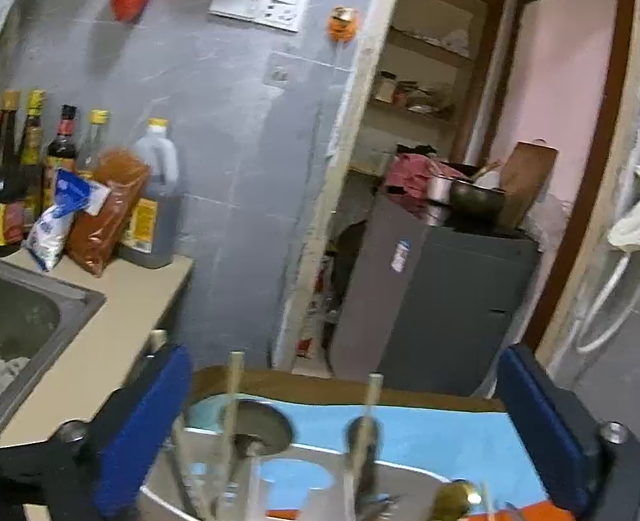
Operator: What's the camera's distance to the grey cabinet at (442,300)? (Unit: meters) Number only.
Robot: 1.261
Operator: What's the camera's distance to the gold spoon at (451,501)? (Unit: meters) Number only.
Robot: 0.195
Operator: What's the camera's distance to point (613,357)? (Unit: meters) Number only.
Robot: 0.841
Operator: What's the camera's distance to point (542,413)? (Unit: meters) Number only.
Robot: 0.084
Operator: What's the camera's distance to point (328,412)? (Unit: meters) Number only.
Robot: 0.419
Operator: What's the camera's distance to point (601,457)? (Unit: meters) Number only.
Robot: 0.065
